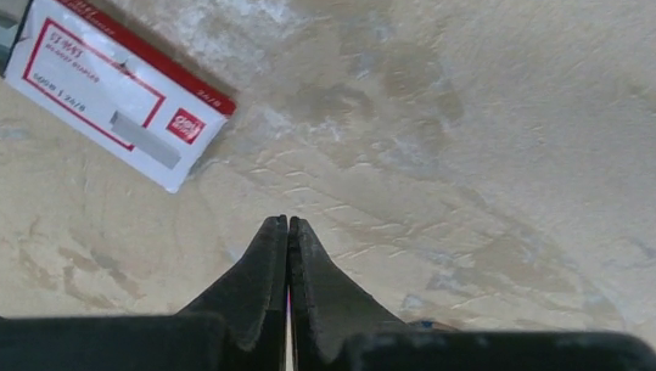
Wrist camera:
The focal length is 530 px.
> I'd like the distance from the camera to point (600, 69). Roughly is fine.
16 cm
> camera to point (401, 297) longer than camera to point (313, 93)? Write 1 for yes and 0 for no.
1
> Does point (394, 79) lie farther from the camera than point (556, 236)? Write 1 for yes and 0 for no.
0
